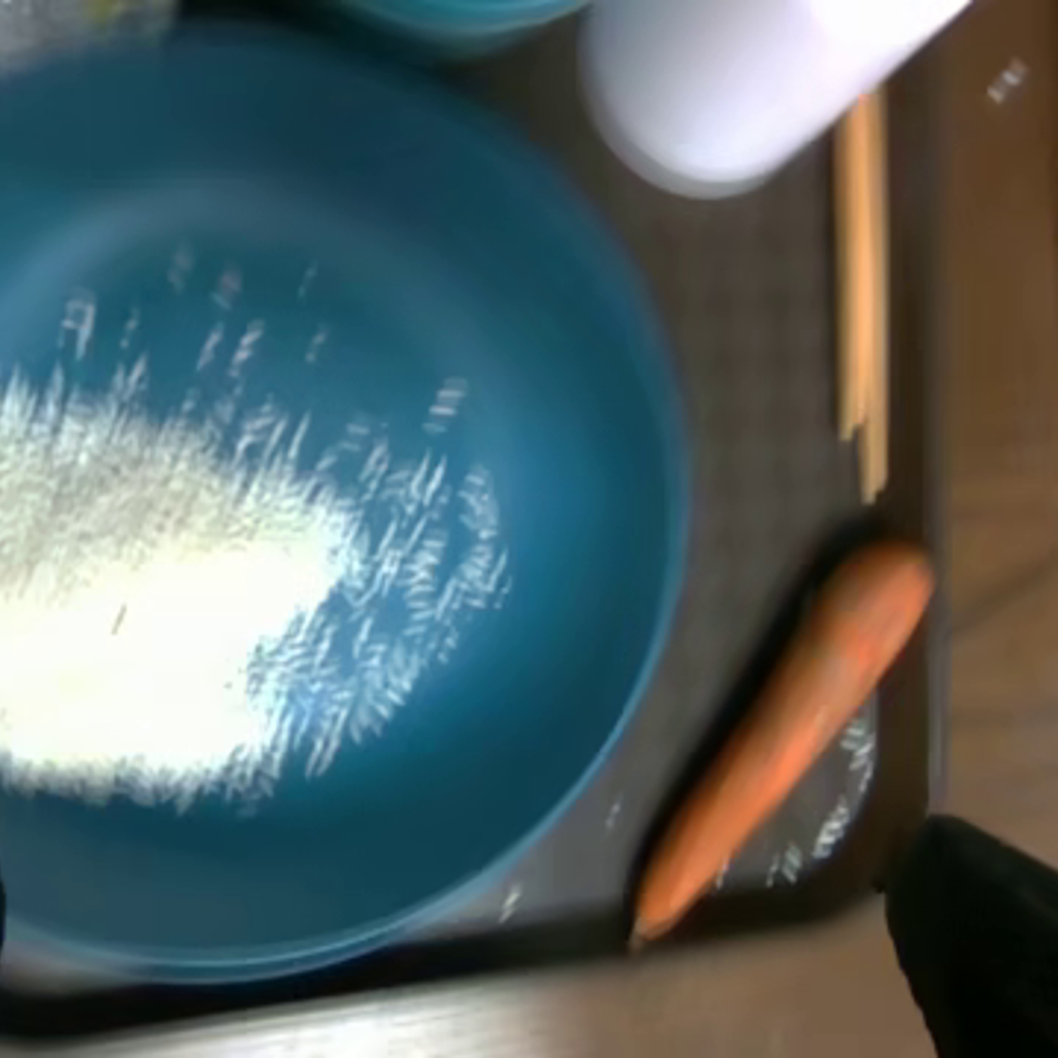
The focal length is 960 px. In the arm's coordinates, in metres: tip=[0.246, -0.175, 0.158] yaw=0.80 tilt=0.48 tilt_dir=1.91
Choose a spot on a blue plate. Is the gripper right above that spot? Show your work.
Blue plate: at (221, 186)
Going straight down, the gripper lands at: (299, 641)
Error right in the picture ≈ -0.022 m
Error up in the picture ≈ 0.113 m
Picture right, in the arm's axes = (cos(yaw), sin(yaw)) = (cos(0.80), sin(0.80)) = (0.697, 0.717)
Picture up, in the arm's axes = (-sin(yaw), cos(yaw)) = (-0.717, 0.697)
Move = error right × picture right + error up × picture up = -0.022 × (0.697, 0.717) + 0.113 × (-0.717, 0.697) = (-0.096, 0.063) m
Target = tip + move = (0.246, -0.175) + (-0.096, 0.063) = (0.150, -0.112) m
Length of the move = √((-0.096)² + 0.063²) = 0.115 m
Lined up (within 0.02 m)? 0.115 ≥ 0.02, so no
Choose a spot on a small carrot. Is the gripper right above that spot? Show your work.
Small carrot: at (868, 606)
Going straight down, the gripper lands at: (299, 641)
Error right in the picture ≈ 0.152 m
Error up in the picture ≈ 0.010 m
Picture right, in the arm's axes = (cos(yaw), sin(yaw)) = (cos(0.80), sin(0.80)) = (0.697, 0.717)
Picture up, in the arm's axes = (-sin(yaw), cos(yaw)) = (-0.717, 0.697)
Move = error right × picture right + error up × picture up = 0.152 × (0.697, 0.717) + 0.010 × (-0.717, 0.697) = (0.099, 0.116) m
Target = tip + move = (0.246, -0.175) + (0.099, 0.116) = (0.345, -0.059) m
Length of the move = √(0.099² + 0.116²) = 0.153 m
Lined up (within 0.02 m)? 0.153 ≥ 0.02, so no
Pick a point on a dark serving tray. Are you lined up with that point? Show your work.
Dark serving tray: at (733, 254)
Going straight down, the gripper lands at: (299, 641)
Error right in the picture ≈ 0.122 m
Error up in the picture ≈ 0.109 m
Picture right, in the arm's axes = (cos(yaw), sin(yaw)) = (cos(0.80), sin(0.80)) = (0.697, 0.717)
Picture up, in the arm's axes = (-sin(yaw), cos(yaw)) = (-0.717, 0.697)
Move = error right × picture right + error up × picture up = 0.122 × (0.697, 0.717) + 0.109 × (-0.717, 0.697) = (0.007, 0.163) m
Target = tip + move = (0.246, -0.175) + (0.007, 0.163) = (0.253, -0.012) m
Length of the move = √(0.007² + 0.163²) = 0.163 m
Lined up (within 0.02 m)? 0.163 ≥ 0.02, so no
